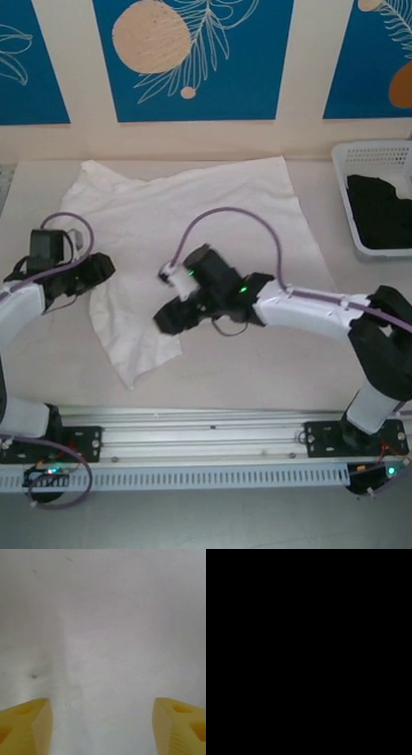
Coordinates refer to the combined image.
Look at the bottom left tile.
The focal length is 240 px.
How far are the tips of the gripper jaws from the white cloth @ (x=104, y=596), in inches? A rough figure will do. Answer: ~4 in
